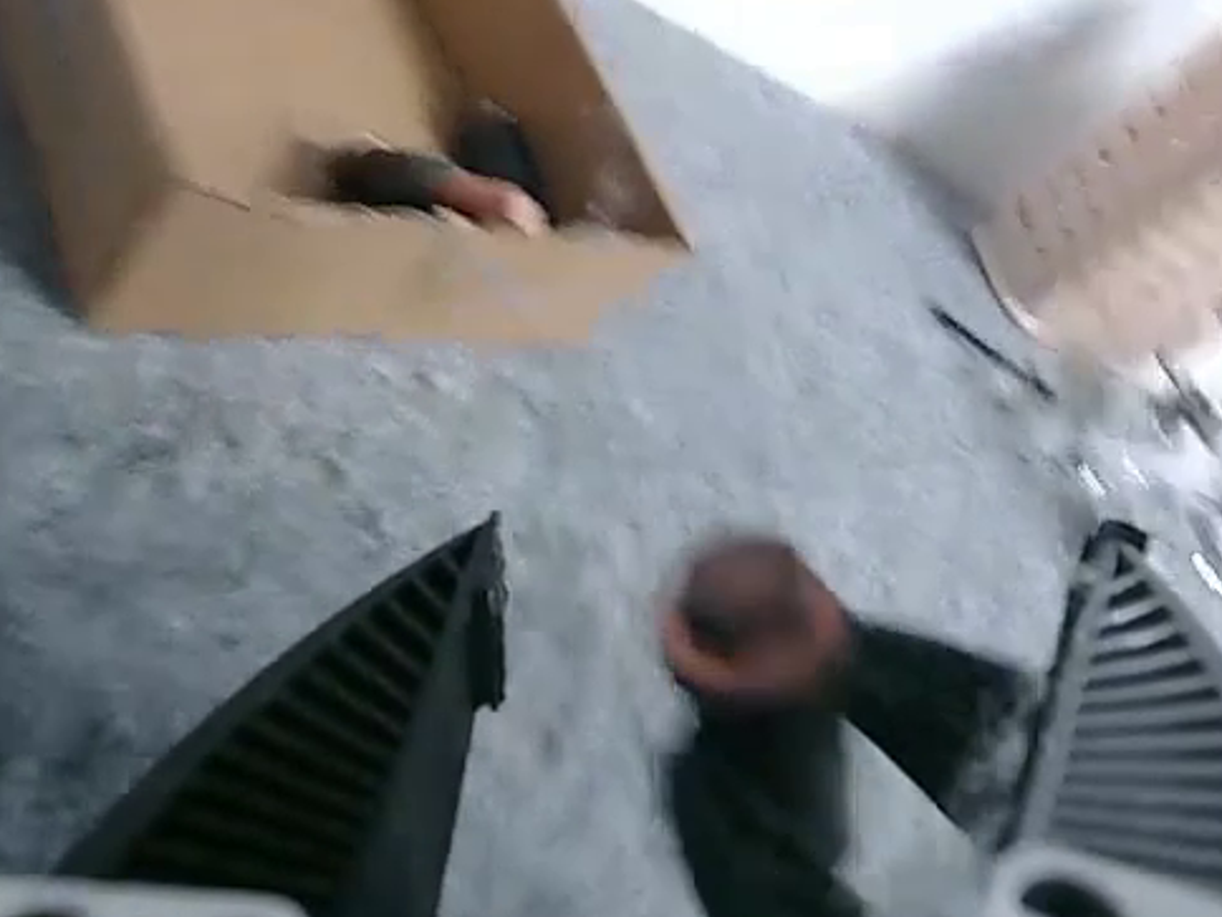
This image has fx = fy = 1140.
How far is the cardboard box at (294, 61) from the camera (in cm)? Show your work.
Physical size: about 15.6 cm
Endpoints: (6, 61), (592, 61)
Apparent size = 592 - 6 = 586 px
Distance = focal length * physical size / apparent size = 1140 * 15.6 / 586 = 30.3 cm
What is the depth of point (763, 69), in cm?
55.9
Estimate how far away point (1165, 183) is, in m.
0.53
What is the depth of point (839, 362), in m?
0.44
